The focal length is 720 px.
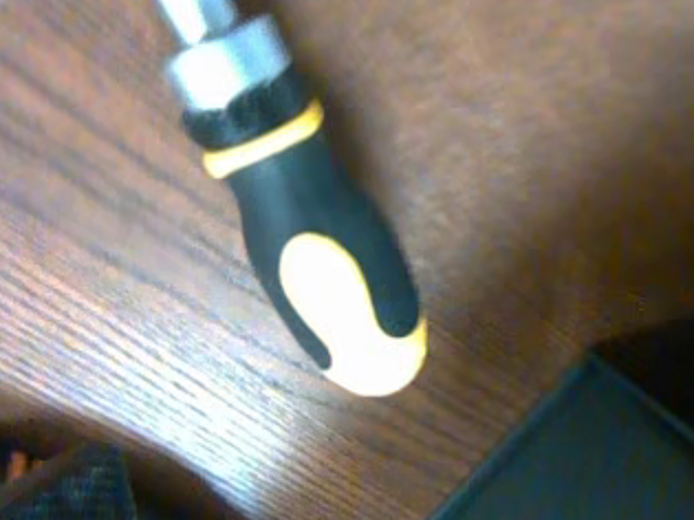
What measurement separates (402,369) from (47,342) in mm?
75

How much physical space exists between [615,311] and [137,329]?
0.13m

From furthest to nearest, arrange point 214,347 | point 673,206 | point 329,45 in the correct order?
point 673,206 → point 214,347 → point 329,45

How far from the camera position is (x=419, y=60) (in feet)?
0.53

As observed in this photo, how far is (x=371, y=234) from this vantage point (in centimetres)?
14.7

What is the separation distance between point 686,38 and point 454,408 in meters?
0.12

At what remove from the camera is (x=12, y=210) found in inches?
6.02

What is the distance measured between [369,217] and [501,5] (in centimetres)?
6.2

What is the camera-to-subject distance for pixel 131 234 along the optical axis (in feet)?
0.53

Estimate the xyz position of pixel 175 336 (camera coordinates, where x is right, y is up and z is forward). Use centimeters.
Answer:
(-3.8, -1.7, 17.2)

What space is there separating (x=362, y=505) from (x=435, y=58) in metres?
0.12

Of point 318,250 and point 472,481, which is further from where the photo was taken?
point 472,481

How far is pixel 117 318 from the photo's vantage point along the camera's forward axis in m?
0.17

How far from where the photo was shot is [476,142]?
0.17 m

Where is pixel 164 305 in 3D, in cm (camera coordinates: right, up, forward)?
(-4.0, -1.0, 16.9)

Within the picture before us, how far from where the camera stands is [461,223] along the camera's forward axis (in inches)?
7.14

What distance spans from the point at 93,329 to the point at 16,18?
0.07 m

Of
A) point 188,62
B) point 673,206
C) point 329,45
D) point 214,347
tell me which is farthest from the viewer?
point 673,206

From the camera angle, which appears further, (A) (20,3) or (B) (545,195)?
(B) (545,195)

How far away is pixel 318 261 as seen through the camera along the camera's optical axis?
143mm

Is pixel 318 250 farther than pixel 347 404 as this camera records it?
No

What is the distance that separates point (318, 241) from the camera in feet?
0.46

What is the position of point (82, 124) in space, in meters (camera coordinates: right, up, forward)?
(-0.051, 0.027, 0.150)
